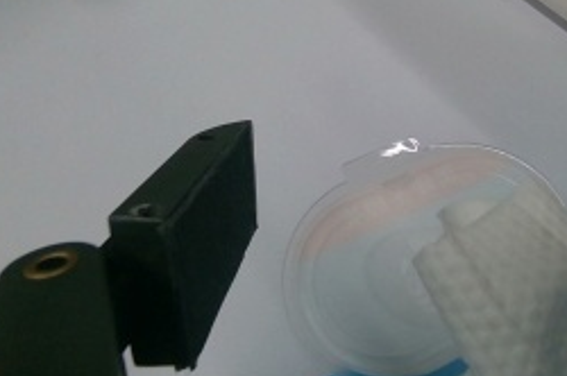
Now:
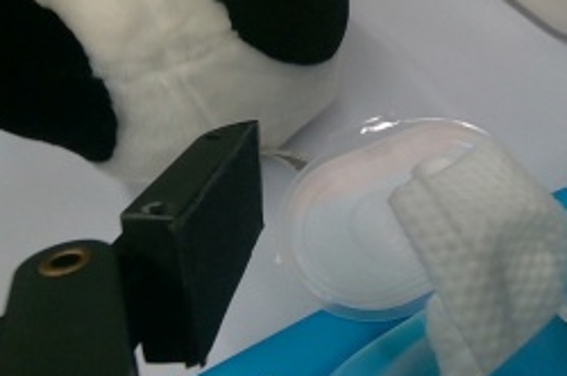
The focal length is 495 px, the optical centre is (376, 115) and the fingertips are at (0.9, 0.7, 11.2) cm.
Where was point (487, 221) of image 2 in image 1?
[535, 292]
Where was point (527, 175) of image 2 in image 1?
out of view
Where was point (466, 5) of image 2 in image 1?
[486, 9]
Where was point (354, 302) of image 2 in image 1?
[373, 370]
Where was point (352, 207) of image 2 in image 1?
[369, 251]
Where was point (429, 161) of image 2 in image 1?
[461, 205]
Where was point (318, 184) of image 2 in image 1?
[330, 224]
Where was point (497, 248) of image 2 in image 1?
[548, 325]
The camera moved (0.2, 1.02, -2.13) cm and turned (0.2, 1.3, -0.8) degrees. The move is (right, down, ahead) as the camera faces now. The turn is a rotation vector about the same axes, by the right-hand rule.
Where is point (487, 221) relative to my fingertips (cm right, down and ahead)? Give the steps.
Match in image 1: (535, 292)
Lens distortion: small
Without the rotation = (535, 292) rotated by (-0.2, -1.3, 0.8) degrees = (520, 295)
Shift in y = 295 - 221 = 74 px
Pixels from centre = 295 - 115 = 180 px
Depth = (focal length * move down - pixels from centre * move ahead) / shift = (495 * 1.02 - 180 * (-2.13)) / 74 = (504.9 - (-383.4)) / 74 = 888.3 / 74 = 12.0 cm
Right of the camera = (x - centre x) * depth / focal length = (487 - 376) * 12.0 / 495 = 2.7 cm
Down from the camera = (y - centre y) * depth / focal length = (221 - 115) * 12.0 / 495 = 2.6 cm
From the fingertips = (right, down, depth) - fingertips = (2.7, 2.6, 12.0) - (0.9, 0.7, 11.2) = (1.8, 1.9, 0.8) cm
Between the fingers? no
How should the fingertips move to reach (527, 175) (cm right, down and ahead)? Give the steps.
Match in image 1: out of view, so can't triangulate
Depth: about 13.9 cm
Right of the camera = (x - centre x) * depth / focal length = (527 - 376) * 13.9 / 495 = 4.2 cm
Down from the camera = (y - centre y) * depth / focal length = (175 - 115) * 13.9 / 495 = 1.7 cm
From the fingertips = (right, down, depth) - fingertips = (4.2, 1.7, 13.9) - (0.9, 0.7, 11.2) = (3.3, 1.0, 2.7) cm
Between the fingers? no
